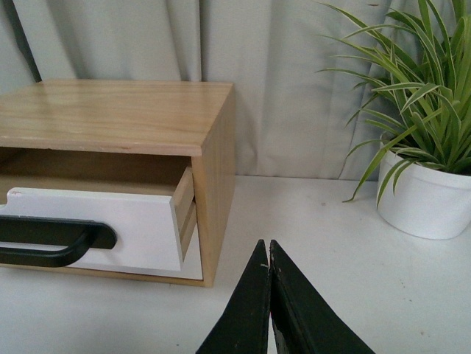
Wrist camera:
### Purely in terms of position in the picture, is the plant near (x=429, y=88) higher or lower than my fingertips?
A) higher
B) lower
A

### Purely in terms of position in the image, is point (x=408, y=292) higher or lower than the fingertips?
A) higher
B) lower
B

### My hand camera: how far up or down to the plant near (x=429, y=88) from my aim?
up 0.007m

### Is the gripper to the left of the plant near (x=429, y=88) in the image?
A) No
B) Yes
B

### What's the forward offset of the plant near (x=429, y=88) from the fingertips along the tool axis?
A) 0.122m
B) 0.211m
B

